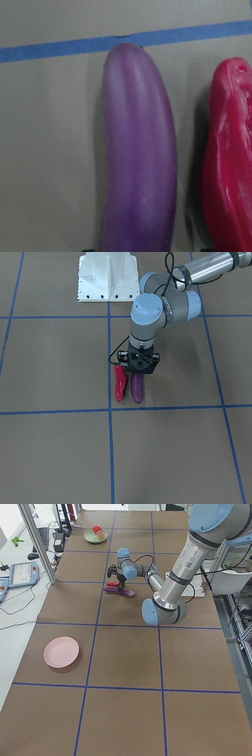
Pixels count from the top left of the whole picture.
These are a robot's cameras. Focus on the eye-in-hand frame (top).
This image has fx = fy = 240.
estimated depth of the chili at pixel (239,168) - 13.0 centimetres
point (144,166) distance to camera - 12.4 centimetres
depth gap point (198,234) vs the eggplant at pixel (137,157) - 3.4 centimetres
